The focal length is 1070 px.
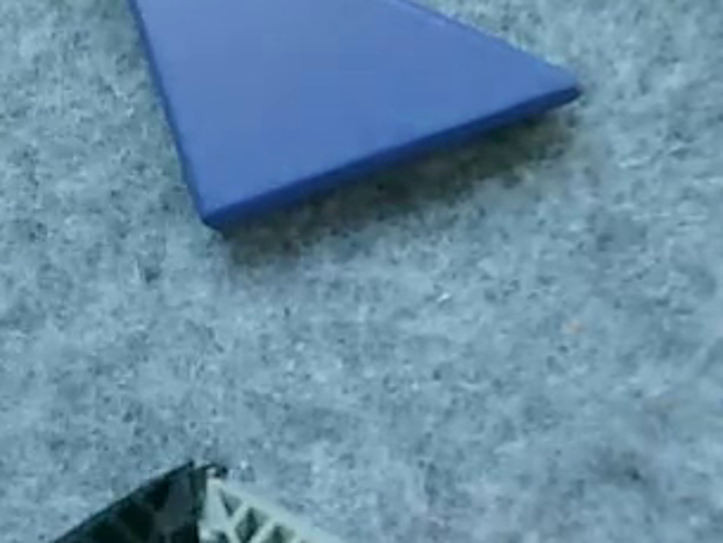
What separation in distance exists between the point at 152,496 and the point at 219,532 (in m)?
0.010

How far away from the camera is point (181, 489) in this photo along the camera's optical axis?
11.9 centimetres

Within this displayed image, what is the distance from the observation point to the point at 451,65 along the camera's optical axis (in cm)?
12.5

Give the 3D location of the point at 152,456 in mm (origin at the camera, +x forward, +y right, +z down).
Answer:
(131, -26, 23)

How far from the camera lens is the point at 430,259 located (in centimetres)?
13.2

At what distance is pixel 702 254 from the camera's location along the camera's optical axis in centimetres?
13.1

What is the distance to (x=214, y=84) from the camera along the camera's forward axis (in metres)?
0.126

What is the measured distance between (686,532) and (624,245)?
0.034m

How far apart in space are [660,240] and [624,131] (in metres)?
0.014

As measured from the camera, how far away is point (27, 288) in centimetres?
13.3

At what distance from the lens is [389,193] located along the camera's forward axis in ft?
0.438

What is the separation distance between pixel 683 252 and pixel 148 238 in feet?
0.213

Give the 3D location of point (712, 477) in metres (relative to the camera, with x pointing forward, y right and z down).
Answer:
(0.129, 0.041, 0.024)

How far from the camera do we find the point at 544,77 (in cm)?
12.5

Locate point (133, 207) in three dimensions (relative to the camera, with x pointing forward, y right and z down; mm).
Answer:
(134, -29, -8)

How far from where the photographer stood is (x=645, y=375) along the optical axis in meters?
0.130

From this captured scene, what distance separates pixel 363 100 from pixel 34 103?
44 millimetres

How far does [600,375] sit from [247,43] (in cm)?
5.7
